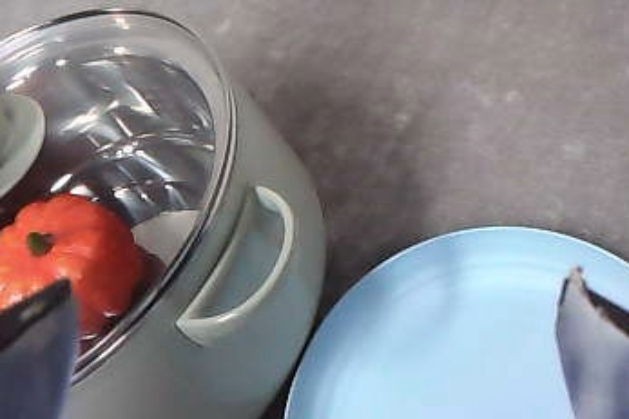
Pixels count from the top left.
> Tell me how much farther the gripper must advance to line up with the lid.
(A) 340 millimeters
(B) 574 millimeters
(C) 201 millimeters
A
> how far left or right do the fingers have to go to be in line with the pumpkin
(A) 131 millimeters right
(B) 131 millimeters left
B
> Does the lid lie on the left-hand or right-hand side of the gripper?
(A) left
(B) right
A
> Can you tell how far the pumpkin is from the camera?
(A) 268 millimeters
(B) 417 millimeters
(C) 649 millimeters
B
